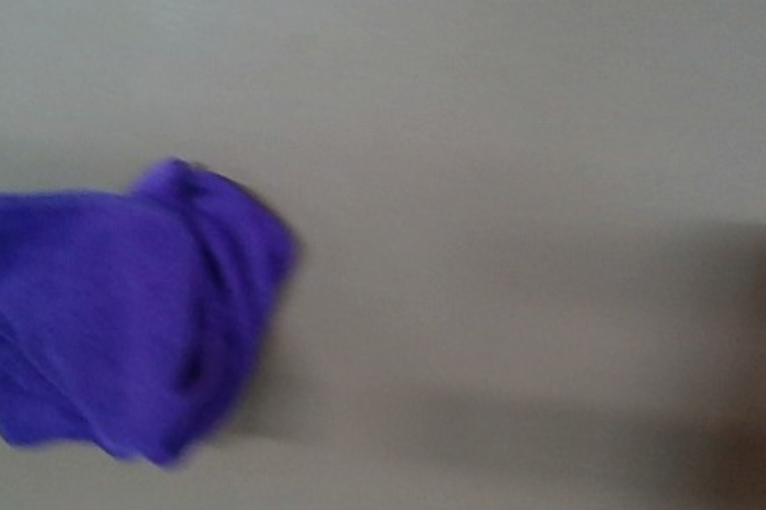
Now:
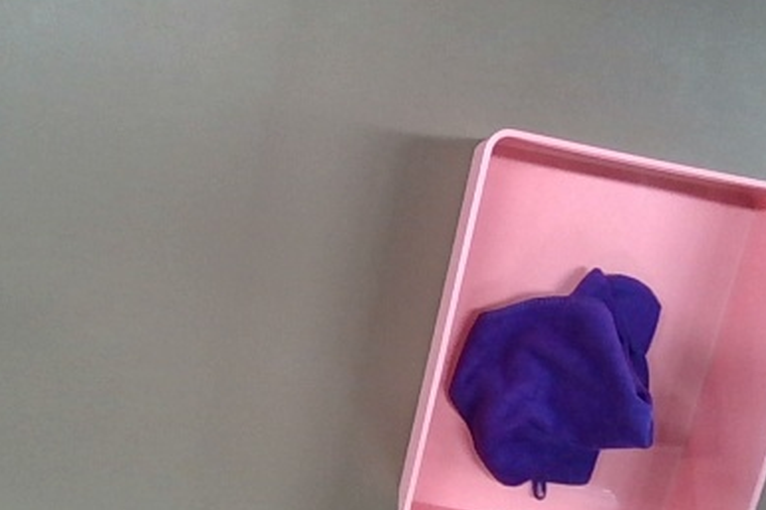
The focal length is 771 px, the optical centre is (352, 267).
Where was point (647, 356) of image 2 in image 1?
out of view
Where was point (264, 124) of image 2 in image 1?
[518, 224]
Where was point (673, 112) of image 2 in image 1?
out of view
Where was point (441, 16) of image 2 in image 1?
out of view
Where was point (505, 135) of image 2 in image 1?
out of view
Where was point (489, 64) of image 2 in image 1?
out of view
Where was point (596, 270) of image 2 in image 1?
out of view
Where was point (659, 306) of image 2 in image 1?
out of view
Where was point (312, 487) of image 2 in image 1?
out of view
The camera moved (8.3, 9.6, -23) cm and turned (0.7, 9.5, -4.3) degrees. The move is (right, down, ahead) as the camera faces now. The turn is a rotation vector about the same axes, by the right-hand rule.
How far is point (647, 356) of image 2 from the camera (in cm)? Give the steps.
Same point in image 1: out of view, so can't triangulate
Depth by eye ≈ 60.8 cm
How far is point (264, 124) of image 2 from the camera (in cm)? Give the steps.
Same point in image 1: (518, 224)
Lens distortion: small
With the camera's turn undone = (518, 224) rotated by (-0.7, -9.5, 4.3) degrees = (390, 242)
Disparity in x = 390 - 264 = 126 px
Pixels from centre = 390 - 352 = 38 px
Depth = (focal length × move right - pixels from centre × move ahead) / disparity = (771 × 8.3 - 38 × (-23)) / 126 = (6399.3 - (-874)) / 126 = 7273.3 / 126 = 57.7 cm
